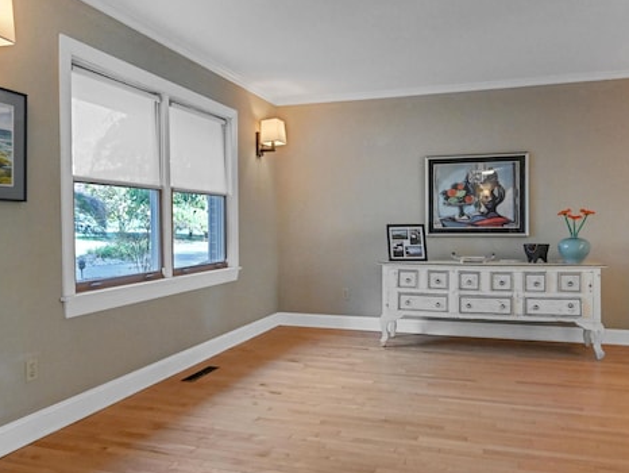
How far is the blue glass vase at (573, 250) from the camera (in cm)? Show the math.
Edge pixels: (557, 249), (590, 249)
True size ~ 28.6 cm
Size in pixels = 590 - 557 = 33 px
Focal length ~ 510 px
Depth = focal length * true size / size in pixels = 510 * 28.6 / 33 = 442.0 cm
